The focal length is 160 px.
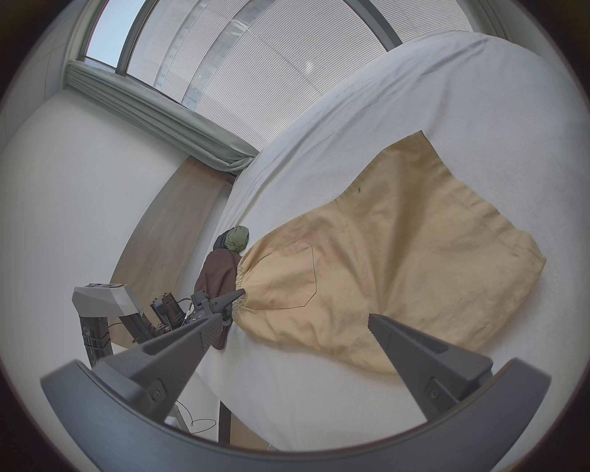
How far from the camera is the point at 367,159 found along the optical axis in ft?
0.933

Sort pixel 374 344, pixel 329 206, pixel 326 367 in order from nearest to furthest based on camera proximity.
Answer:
1. pixel 374 344
2. pixel 326 367
3. pixel 329 206

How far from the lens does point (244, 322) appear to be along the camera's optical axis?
28.3 cm

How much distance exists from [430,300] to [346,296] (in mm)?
107

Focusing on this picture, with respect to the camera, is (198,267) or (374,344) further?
(198,267)

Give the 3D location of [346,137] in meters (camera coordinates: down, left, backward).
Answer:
(-0.263, -0.139, -0.374)

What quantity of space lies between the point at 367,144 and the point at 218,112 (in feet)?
4.350

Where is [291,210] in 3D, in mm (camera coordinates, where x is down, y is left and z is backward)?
(-66, 8, -413)

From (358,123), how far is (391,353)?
494mm

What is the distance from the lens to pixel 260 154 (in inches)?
45.33

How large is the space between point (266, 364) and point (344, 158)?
1.528 ft

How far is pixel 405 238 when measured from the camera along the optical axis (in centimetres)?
17.0

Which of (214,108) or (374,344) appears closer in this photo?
(374,344)

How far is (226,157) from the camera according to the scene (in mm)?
1177

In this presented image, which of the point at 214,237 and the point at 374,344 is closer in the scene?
the point at 374,344

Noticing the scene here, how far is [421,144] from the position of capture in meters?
0.162

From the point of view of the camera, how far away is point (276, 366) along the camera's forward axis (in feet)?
0.755

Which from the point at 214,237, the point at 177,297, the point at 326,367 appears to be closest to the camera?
the point at 326,367

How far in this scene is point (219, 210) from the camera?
123.7cm

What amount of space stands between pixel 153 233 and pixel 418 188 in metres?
1.197

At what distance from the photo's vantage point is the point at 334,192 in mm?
317

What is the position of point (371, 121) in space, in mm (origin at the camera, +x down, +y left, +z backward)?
(-290, -195, -327)

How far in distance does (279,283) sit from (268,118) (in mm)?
1301
